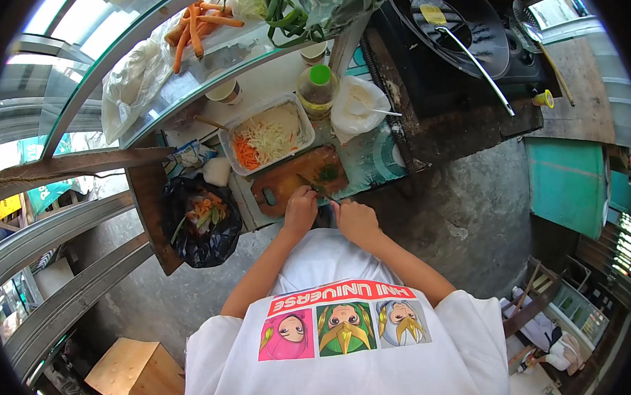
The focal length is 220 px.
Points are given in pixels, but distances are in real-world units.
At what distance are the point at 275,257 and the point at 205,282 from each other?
4.399 ft

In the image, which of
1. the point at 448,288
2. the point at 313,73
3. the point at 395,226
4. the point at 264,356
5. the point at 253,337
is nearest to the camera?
the point at 264,356

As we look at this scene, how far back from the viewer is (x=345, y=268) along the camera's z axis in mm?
402

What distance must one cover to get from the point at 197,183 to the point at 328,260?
374 mm

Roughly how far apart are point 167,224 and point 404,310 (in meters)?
0.550

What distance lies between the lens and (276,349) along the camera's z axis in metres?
0.204

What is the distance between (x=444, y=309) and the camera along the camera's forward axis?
279 mm

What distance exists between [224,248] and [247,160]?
21.9 centimetres

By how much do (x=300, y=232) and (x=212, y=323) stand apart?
256 millimetres

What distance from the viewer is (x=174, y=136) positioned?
1.599 feet

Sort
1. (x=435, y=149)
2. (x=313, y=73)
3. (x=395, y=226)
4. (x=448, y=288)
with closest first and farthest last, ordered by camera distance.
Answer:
1. (x=313, y=73)
2. (x=448, y=288)
3. (x=435, y=149)
4. (x=395, y=226)

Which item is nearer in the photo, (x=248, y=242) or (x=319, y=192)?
(x=319, y=192)

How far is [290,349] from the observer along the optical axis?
20.5cm

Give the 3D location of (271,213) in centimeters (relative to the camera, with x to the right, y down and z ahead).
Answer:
(-11.3, 3.9, 55.5)

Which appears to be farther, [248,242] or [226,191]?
[248,242]

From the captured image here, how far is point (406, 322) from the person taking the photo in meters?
0.215

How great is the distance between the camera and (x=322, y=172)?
0.541 meters

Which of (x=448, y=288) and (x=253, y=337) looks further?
(x=448, y=288)

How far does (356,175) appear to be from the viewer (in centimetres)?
55.4

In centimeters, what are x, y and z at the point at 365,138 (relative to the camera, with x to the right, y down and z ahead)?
(12.6, -15.0, 53.9)

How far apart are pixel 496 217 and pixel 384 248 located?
5.432 feet

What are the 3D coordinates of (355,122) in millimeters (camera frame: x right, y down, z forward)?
(84, -159, 448)

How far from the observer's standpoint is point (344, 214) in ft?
1.517
